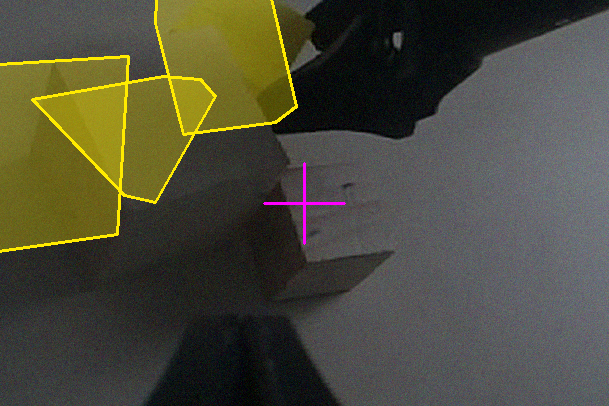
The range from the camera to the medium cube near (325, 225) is 0.42 meters.
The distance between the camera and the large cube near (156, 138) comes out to 0.37 meters.
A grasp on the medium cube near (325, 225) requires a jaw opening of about 0.07 meters.
